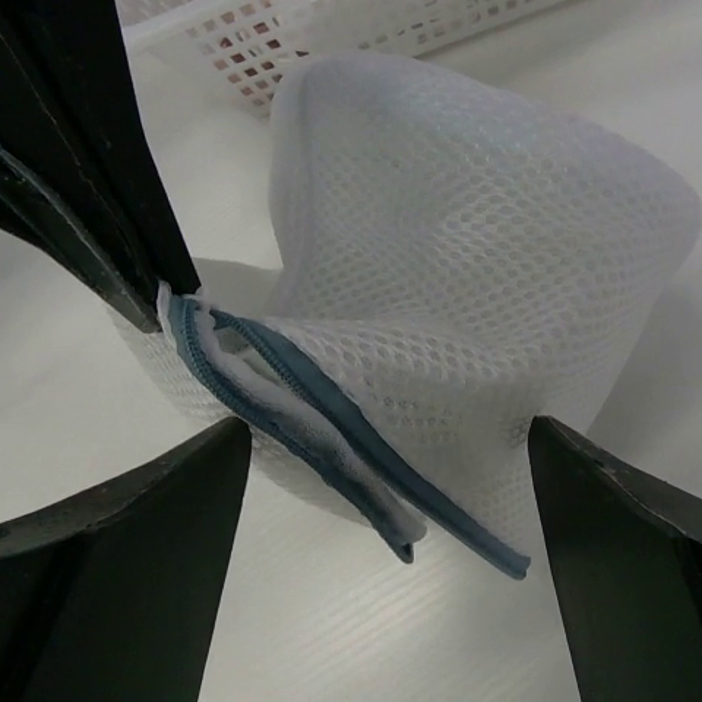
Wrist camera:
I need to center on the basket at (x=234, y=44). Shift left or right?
Hmm, left.
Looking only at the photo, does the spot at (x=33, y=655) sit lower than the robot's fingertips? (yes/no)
Yes.
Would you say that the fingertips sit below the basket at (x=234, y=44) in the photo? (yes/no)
Yes.
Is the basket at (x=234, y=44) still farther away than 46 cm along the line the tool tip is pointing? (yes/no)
No.
